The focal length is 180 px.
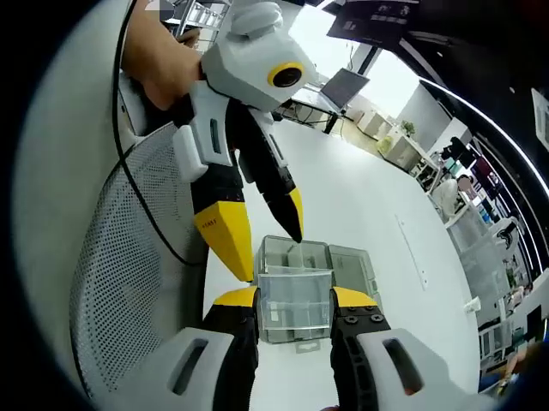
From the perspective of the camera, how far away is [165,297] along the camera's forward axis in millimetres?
177

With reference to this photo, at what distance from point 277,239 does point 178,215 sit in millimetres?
159

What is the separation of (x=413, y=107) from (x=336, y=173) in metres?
5.784

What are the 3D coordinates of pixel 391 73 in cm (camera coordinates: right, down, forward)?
(284.3, -375.4, 331.7)

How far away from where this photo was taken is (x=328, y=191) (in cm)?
50.0

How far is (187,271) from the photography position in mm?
236

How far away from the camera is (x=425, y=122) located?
162.82 inches

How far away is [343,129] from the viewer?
3.667 m

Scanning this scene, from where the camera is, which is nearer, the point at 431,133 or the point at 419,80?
the point at 419,80

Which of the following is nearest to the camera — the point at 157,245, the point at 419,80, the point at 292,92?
the point at 292,92

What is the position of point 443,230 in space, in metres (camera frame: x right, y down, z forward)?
(0.897, 0.128, 0.761)

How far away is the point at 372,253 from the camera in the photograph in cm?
41.2

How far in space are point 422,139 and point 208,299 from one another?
681.8 centimetres

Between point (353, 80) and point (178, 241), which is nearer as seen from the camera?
point (178, 241)

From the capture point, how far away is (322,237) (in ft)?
1.252

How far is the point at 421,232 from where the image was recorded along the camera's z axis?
60.7cm

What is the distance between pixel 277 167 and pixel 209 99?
8.4 centimetres

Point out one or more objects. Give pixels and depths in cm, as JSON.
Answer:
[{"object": "box", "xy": [322, 257], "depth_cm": 31.4}]
